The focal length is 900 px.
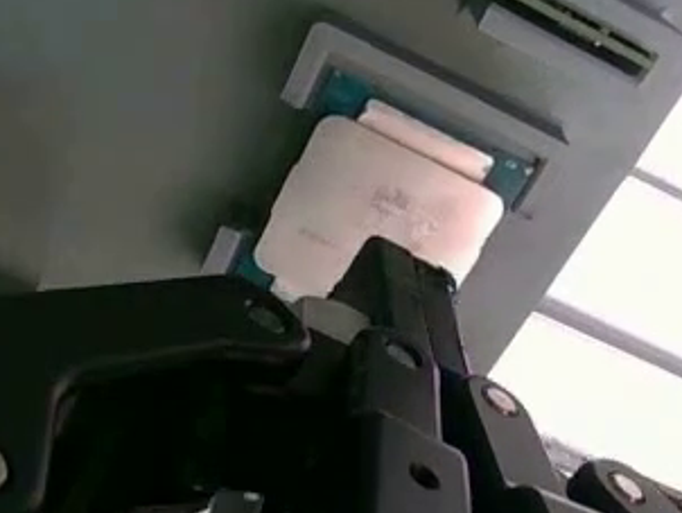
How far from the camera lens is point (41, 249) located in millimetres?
209

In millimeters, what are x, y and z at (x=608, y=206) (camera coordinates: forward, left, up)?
(205, -61, 11)

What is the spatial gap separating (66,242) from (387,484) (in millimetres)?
141

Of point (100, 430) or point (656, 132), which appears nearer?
point (100, 430)

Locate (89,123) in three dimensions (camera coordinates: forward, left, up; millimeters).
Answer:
(195, 54, 28)

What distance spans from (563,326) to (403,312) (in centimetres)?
9.2

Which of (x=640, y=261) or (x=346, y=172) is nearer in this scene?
(x=346, y=172)

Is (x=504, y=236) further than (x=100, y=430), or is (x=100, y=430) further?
(x=504, y=236)

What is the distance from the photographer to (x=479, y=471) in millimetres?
110

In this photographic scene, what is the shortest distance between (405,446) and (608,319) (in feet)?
0.45

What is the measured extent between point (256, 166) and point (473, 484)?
106mm

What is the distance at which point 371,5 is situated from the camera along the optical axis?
0.18 meters

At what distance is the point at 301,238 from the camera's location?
0.19m

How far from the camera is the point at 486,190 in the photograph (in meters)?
0.18

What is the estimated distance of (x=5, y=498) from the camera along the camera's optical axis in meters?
0.07

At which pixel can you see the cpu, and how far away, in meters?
[378, 206], 0.185 meters

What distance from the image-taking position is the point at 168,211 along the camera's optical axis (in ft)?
0.67

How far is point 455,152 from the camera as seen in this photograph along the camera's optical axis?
18.2cm
